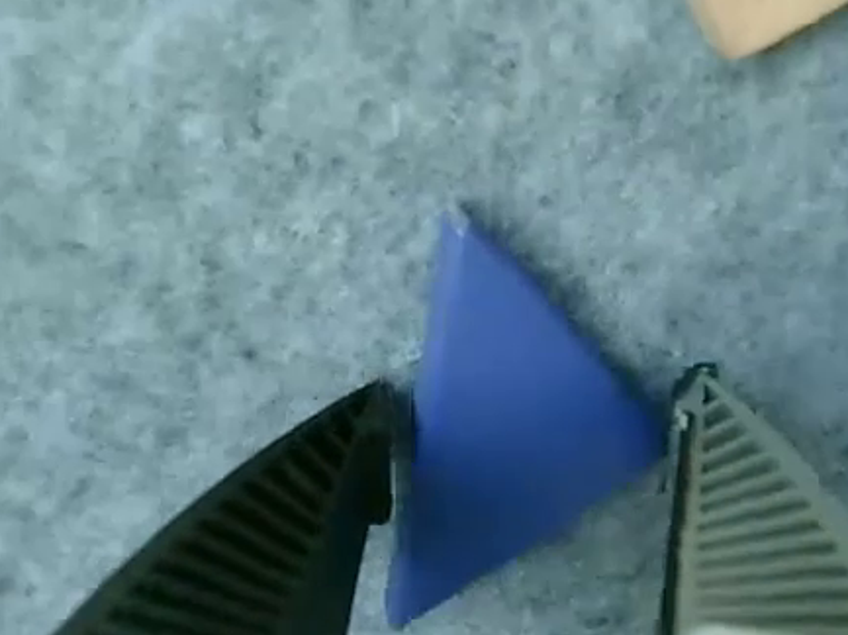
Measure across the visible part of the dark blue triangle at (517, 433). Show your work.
Actual size ≈ 3.4 cm
Opposite edges: (416, 419), (662, 454)
Size in pixels = √((662 − 416)² + (454 − 419)²) = 248 px
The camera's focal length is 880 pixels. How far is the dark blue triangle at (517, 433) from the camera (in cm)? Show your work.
Depth = focal length × actual size ÷ size in pixels = 880 × 3.4 ÷ 248 = 12.1 cm
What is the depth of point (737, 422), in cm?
10.9
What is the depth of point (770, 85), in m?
0.101
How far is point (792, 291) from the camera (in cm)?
11.5
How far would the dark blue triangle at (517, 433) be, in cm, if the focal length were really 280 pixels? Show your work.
Depth = focal length × actual size ÷ size in pixels = 280 × 3.4 ÷ 248 = 3.8 cm
